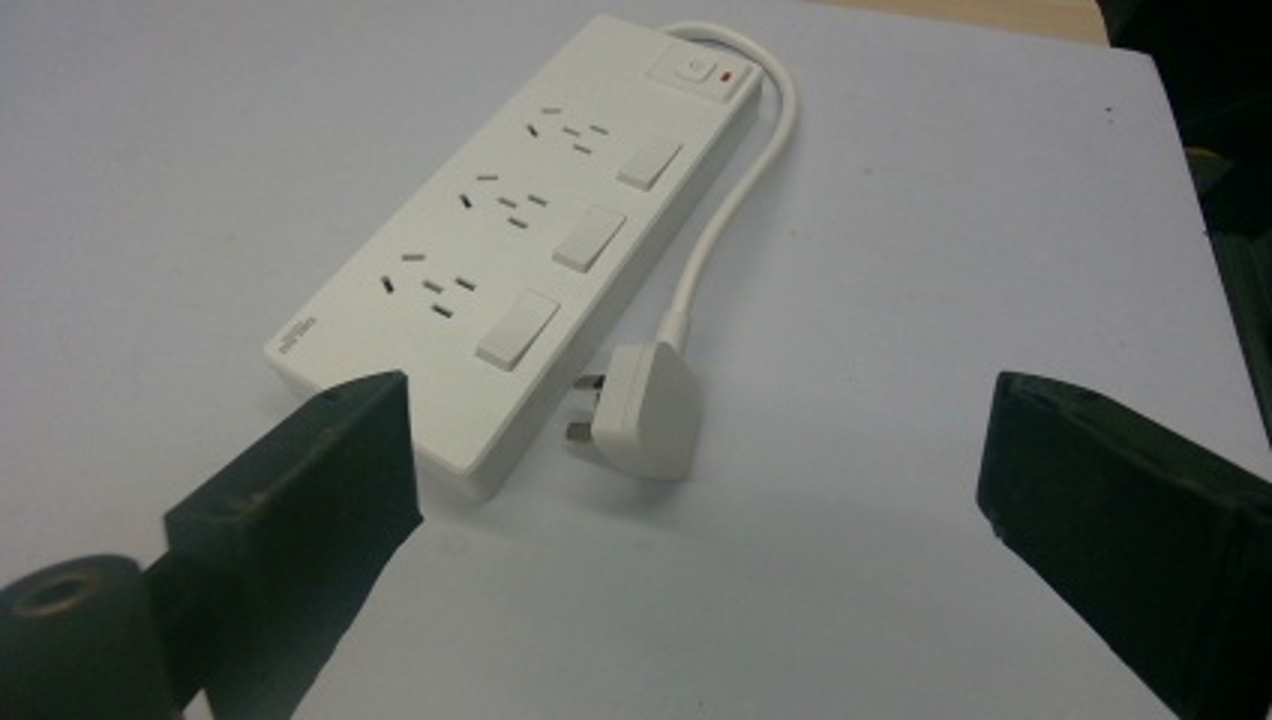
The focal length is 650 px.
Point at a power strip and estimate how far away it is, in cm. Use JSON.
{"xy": [475, 301], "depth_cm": 21.7}
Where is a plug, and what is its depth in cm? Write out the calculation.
Position in the image: (643, 427)
Edges: (625, 473), (649, 344)
Size in the image = √((649 - 625)² + (473 - 344)²) = 131 px
Physical size ≈ 4.0 cm
Depth = focal length · physical size / size in the image = 650 · 4.0 / 131 = 19.8 cm
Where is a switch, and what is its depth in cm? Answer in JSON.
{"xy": [505, 343], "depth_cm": 20.6}
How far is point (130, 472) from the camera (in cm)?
21.4
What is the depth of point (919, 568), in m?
0.195
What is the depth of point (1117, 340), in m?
0.236
